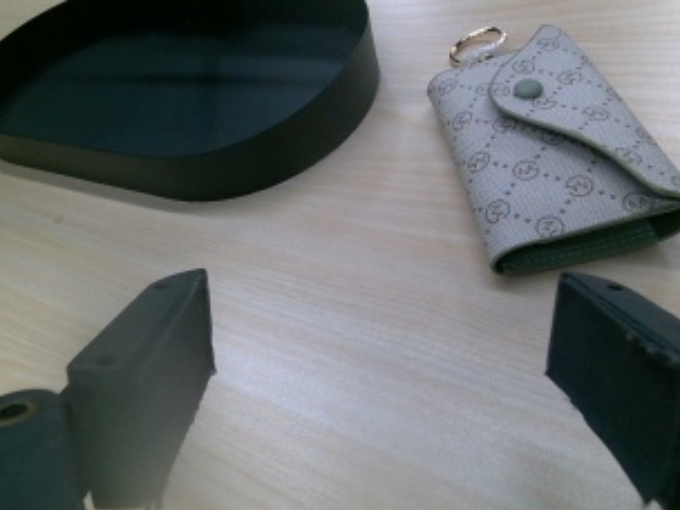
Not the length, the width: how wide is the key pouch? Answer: 6 centimeters.
